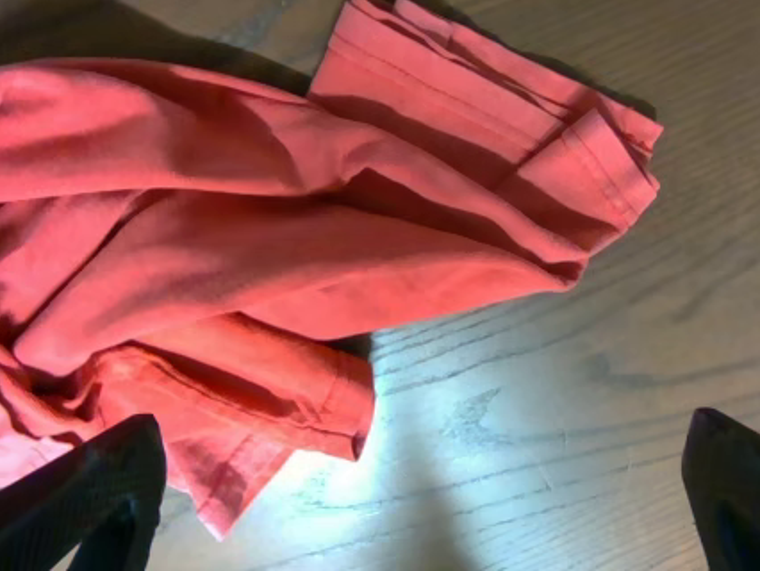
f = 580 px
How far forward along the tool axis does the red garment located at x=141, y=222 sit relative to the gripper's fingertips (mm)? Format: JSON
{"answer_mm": 125}

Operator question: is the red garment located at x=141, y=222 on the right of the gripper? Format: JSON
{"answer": false}

